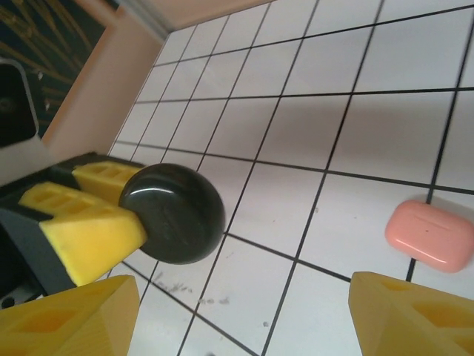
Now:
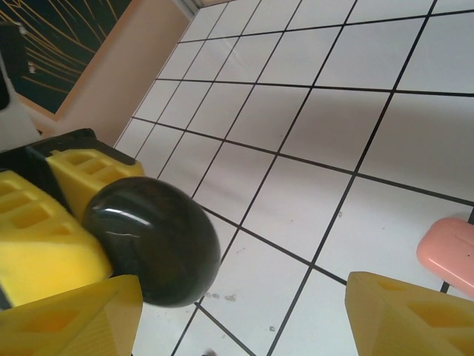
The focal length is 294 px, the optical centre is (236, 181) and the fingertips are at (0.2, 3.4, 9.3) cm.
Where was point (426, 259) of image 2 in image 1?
[394, 240]
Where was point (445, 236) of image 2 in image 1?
[407, 217]
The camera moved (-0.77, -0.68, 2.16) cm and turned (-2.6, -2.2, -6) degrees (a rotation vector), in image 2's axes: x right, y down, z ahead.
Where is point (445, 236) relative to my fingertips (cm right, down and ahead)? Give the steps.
Match in image 1: (407, 217)
Lens distortion: small
With the camera's turn undone = (407, 217) rotated by (2.6, 2.2, 6) degrees = (417, 223)
Disparity in x = 417 - 445 = -28 px
Pixels from centre = 417 - 236 = 181 px
Depth = (focal length × move right - pixels from centre × move ahead) / disparity = (294 × (-0.77) - 181 × 2.16) / (-28) = (-226.38 - 390.96) / (-28) = -617.34 / (-28) = 22.0 cm
Right of the camera ≈ 15.9 cm
Down from the camera ≈ 4.2 cm
From the fingertips = (right, down, depth) - fingertips = (15.9, 4.2, 22.0) - (0.2, 3.4, 9.3) = (15.7, 0.8, 12.7) cm
Between the fingers? no
